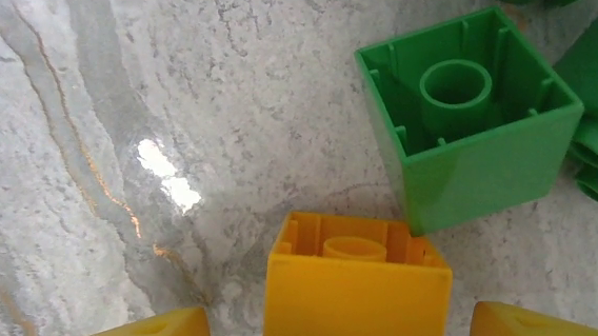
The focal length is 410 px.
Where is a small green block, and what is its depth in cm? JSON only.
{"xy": [474, 116], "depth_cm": 7.6}
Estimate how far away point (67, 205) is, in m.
0.099
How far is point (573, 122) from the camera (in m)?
0.069
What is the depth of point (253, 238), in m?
0.101
